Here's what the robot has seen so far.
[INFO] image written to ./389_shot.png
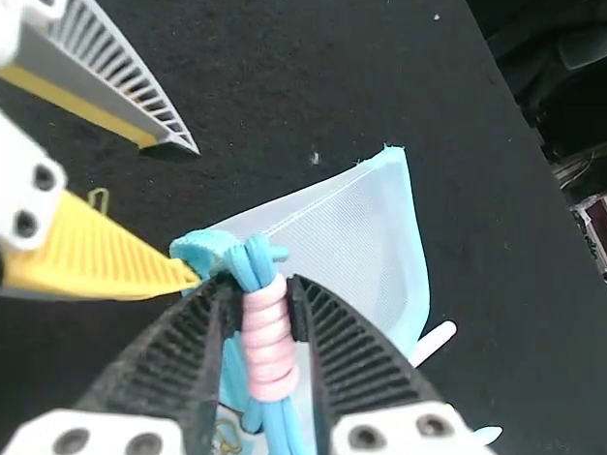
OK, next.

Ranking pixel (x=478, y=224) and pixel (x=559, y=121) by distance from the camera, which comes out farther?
pixel (x=559, y=121)
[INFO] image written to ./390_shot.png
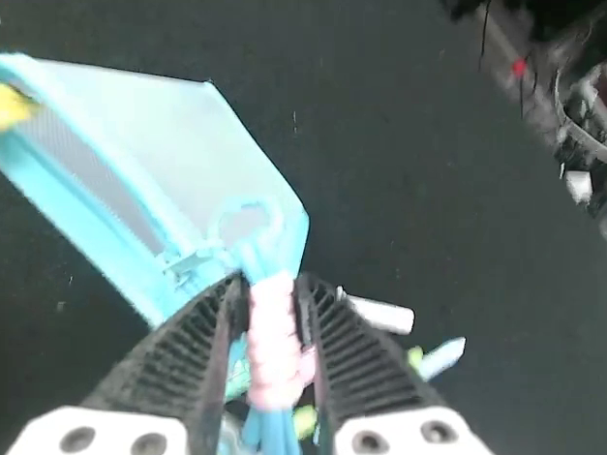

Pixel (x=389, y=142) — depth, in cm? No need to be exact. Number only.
38
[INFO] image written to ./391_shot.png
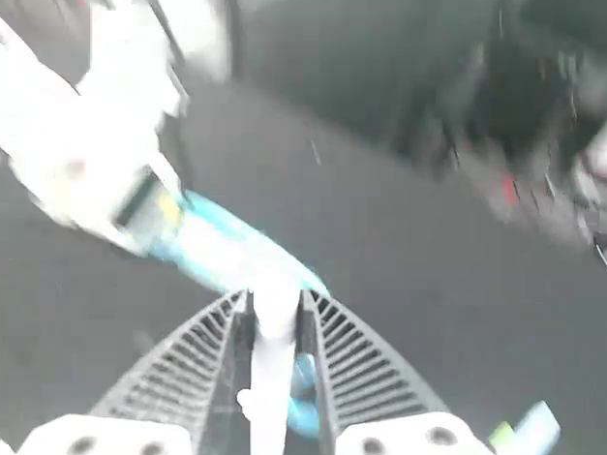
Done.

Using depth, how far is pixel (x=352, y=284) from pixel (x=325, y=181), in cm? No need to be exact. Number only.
13
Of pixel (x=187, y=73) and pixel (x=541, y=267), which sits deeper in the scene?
pixel (x=187, y=73)
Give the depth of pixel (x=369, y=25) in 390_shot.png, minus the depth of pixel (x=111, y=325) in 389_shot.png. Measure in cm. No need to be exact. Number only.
15
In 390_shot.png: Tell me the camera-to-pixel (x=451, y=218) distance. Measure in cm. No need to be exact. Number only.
39
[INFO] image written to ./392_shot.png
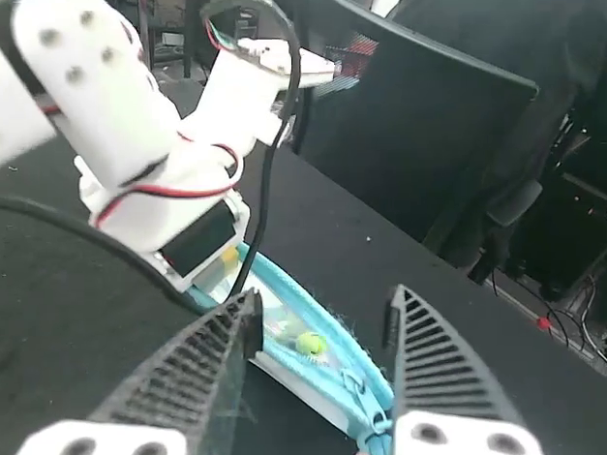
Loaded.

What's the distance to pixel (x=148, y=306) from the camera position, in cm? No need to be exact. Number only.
39
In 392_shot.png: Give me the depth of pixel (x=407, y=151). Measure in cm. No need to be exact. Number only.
70
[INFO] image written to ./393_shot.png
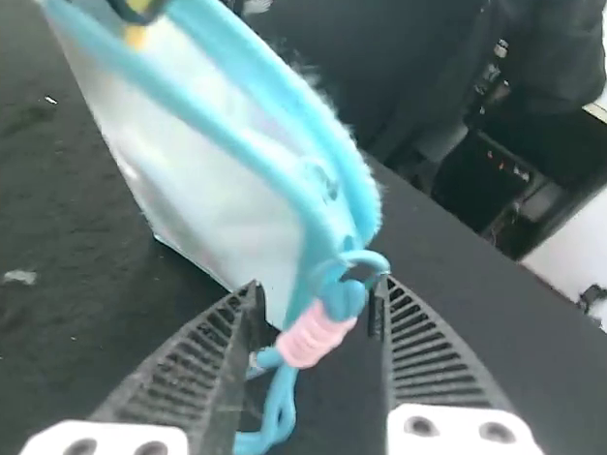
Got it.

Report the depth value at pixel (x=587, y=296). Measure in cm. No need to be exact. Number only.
148
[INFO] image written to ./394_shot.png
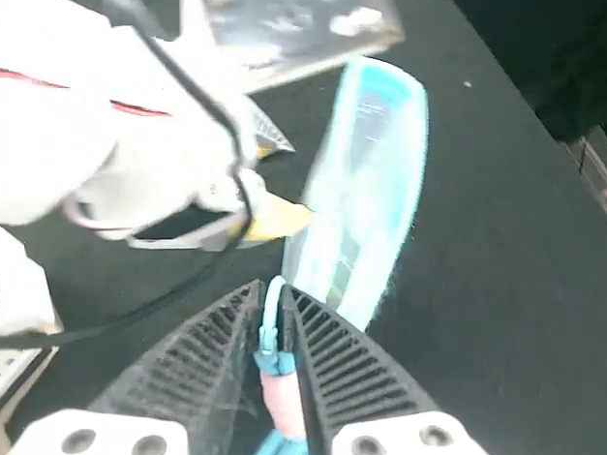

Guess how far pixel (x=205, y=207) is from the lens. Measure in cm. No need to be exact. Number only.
17
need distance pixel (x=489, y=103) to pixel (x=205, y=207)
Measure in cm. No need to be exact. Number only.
39
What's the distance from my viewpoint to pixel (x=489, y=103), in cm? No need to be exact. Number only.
45
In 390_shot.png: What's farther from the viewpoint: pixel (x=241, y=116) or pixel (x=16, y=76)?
pixel (x=241, y=116)
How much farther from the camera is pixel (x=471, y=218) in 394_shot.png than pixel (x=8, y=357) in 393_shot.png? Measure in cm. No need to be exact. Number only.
20
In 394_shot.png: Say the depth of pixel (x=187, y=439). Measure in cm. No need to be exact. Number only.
8
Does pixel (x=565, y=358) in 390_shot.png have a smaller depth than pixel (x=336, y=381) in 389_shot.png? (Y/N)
N
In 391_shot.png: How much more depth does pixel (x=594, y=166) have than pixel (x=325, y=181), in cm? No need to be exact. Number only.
99
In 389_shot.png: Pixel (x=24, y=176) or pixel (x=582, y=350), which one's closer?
pixel (x=24, y=176)
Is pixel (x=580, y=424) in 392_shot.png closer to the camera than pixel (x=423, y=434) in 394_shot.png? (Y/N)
N
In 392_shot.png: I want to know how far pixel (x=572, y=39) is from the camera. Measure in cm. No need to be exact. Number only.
61
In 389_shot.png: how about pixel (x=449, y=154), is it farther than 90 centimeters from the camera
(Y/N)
N
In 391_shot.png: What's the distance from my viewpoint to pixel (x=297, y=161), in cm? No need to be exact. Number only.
51
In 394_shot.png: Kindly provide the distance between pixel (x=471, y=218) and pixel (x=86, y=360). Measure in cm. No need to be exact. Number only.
34
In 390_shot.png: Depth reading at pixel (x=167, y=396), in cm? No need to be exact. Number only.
8
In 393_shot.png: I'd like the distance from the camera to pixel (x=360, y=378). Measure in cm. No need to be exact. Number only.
29
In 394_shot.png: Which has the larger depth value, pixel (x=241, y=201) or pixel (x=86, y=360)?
pixel (x=86, y=360)
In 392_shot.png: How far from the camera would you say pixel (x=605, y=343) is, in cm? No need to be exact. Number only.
149
